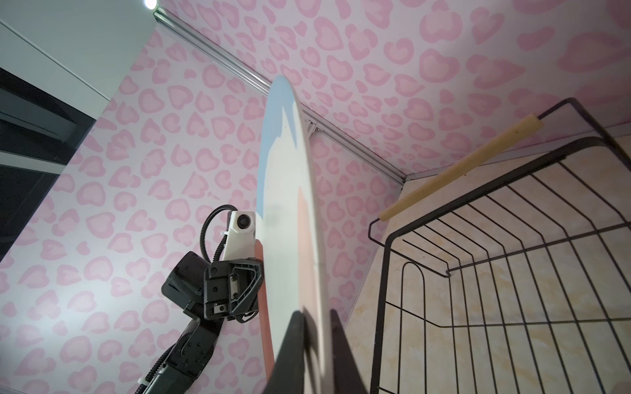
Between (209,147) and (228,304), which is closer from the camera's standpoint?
(228,304)

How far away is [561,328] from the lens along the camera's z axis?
0.939 feet

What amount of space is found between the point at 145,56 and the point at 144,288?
2.164ft

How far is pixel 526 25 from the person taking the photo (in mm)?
302

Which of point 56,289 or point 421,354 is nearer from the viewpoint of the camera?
point 421,354

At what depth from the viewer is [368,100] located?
1.930 feet

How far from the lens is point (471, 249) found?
0.449 metres

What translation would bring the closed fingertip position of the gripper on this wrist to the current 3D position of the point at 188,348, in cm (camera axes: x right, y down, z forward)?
(-19.3, 16.8, 24.7)

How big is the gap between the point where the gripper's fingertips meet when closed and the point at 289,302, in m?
0.065

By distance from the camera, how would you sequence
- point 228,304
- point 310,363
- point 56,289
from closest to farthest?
1. point 310,363
2. point 228,304
3. point 56,289

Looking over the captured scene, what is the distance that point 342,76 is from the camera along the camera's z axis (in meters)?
0.561

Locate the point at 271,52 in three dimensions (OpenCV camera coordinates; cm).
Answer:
(-11.7, -38.1, 61.3)

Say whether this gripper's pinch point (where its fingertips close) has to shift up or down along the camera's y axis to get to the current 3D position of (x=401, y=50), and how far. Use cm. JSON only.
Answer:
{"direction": "up", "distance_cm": 31.7}

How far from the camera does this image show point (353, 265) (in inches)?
32.11

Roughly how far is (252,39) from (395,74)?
1.306 feet

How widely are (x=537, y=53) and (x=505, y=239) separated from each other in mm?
280

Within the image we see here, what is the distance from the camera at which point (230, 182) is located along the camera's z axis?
0.724 metres

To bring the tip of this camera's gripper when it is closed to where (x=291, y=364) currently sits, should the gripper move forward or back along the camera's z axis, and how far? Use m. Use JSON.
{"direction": "back", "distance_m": 0.028}

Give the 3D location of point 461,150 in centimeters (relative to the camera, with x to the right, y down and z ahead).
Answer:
(38.4, -11.7, 57.2)

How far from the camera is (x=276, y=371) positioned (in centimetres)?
6.5

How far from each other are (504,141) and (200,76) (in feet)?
2.644

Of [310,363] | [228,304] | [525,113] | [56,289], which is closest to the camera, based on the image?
[310,363]

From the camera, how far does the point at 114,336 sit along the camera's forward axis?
2.074 feet

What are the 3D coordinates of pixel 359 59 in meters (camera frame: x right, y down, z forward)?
(0.102, -0.290, 0.492)

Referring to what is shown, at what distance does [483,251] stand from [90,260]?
3.234ft

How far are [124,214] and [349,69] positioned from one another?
0.737m

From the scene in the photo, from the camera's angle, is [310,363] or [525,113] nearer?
[310,363]
